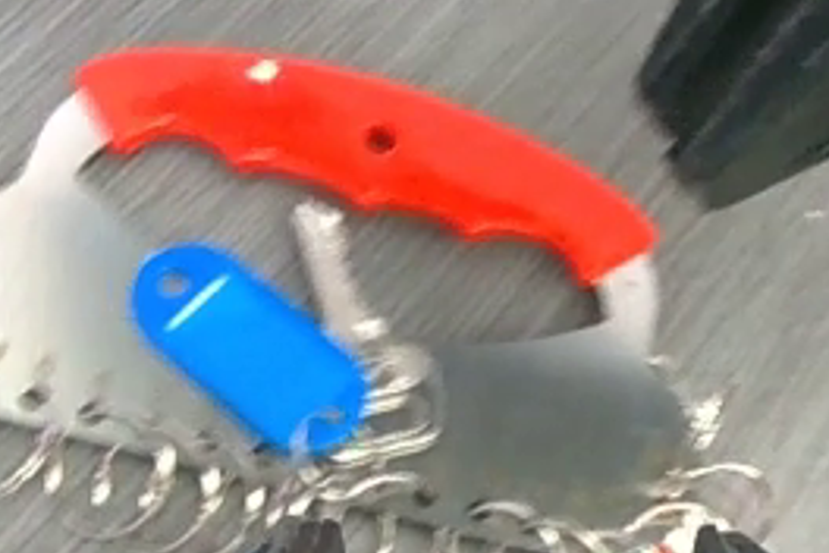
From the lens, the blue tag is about 22.1 cm away.
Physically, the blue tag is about 4.9 cm in length.
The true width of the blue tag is 2.2 cm.
